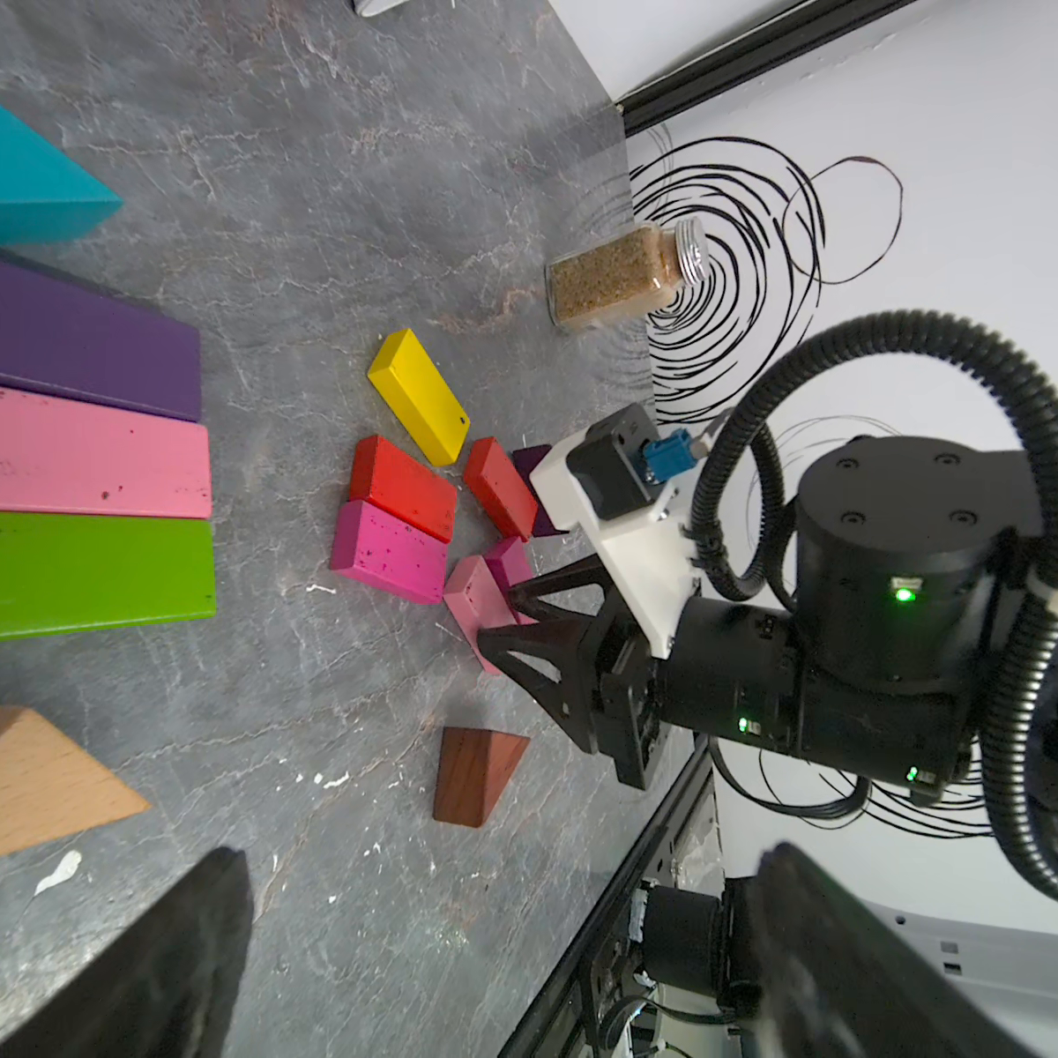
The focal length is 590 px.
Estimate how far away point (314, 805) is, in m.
0.232
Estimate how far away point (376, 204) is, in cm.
30.2
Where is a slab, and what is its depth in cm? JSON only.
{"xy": [60, 457], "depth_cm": 15.6}
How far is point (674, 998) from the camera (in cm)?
47.5
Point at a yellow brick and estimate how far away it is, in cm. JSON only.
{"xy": [407, 380], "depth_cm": 28.5}
